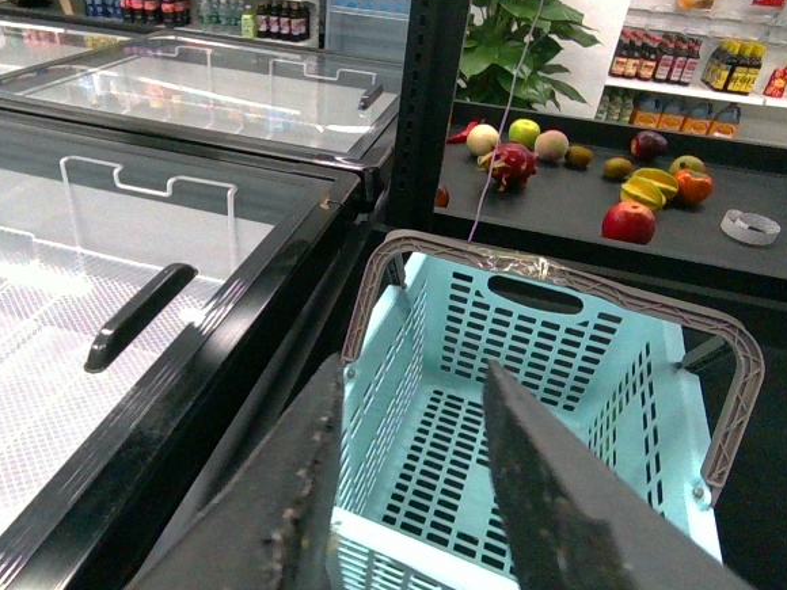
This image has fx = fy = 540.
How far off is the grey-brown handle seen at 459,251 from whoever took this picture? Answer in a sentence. The image puts the grey-brown handle seen at 459,251 at a depth of 42.9 cm.
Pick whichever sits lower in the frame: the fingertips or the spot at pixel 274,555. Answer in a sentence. In the frame, the spot at pixel 274,555 appears lower than the fingertips.
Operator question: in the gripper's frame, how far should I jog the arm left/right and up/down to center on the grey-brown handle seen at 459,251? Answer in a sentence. In the end effector's frame, pointing the fingers straight at the grey-brown handle seen at 459,251 calls for a shift of 7.1 cm right and 13.2 cm down.
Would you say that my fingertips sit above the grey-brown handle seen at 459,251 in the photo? No.
